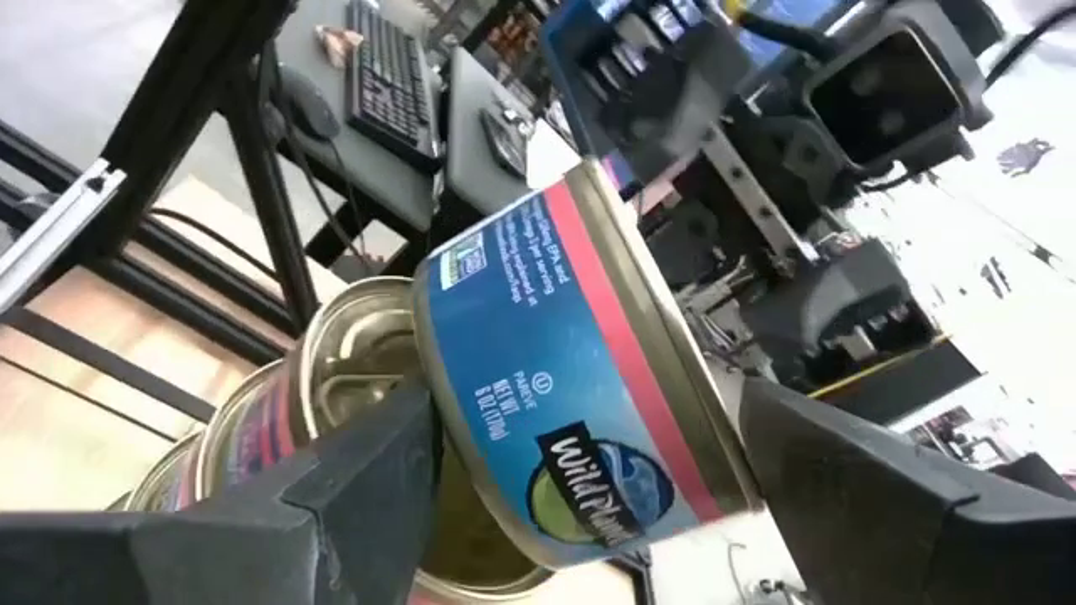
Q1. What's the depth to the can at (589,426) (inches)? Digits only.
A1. 4

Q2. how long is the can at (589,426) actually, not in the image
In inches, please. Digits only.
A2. 3

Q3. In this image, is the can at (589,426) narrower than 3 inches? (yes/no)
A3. Yes.

